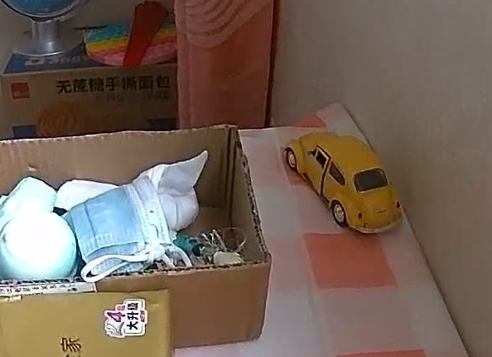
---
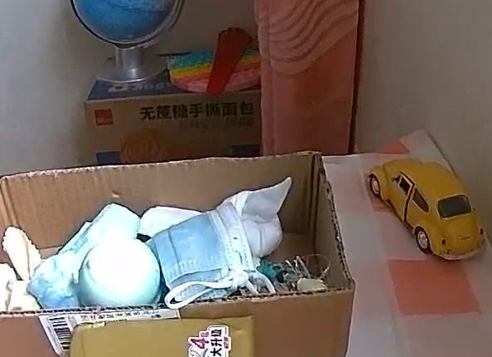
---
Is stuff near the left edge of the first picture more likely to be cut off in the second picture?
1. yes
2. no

2. no

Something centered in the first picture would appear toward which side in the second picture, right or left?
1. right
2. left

1. right

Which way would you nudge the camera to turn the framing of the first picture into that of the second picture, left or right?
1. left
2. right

1. left

